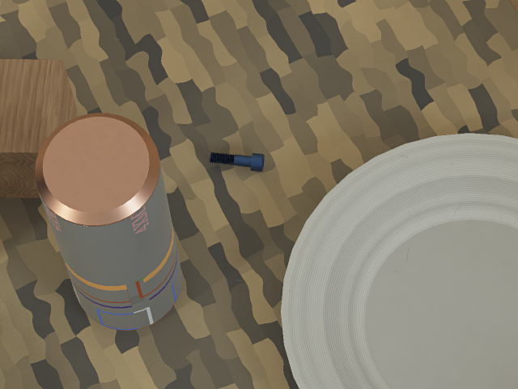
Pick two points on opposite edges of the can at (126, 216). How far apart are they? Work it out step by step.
Real size ≈ 5.2 cm
Edges: (56, 240), (168, 203)
Size in pixels = sqrt((168 - 56)^2 + (240 - 203)^2) = 118 px
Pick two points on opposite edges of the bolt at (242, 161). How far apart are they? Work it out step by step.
Real size ≈ 2.8 cm
Edges: (209, 160), (263, 162)
Size in pixels = sqrt((263 - 209)^2 + (162 - 160)^2) = 54 px
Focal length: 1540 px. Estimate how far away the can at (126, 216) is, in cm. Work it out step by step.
Depth = focal length * real size / size in pixels = 1540 * 5.2 / 118 = 67.9 cm
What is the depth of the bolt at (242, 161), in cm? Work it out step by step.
Depth = focal length * real size / size in pixels = 1540 * 2.8 / 54 = 79.9 cm
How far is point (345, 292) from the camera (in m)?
0.753
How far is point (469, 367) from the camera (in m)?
0.740
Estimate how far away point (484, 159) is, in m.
0.774
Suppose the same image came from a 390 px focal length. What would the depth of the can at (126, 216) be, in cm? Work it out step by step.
Depth = focal length * real size / size in pixels = 390 * 5.2 / 118 = 17.2 cm
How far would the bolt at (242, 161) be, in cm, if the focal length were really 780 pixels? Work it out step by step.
Depth = focal length * real size / size in pixels = 780 * 2.8 / 54 = 40.4 cm
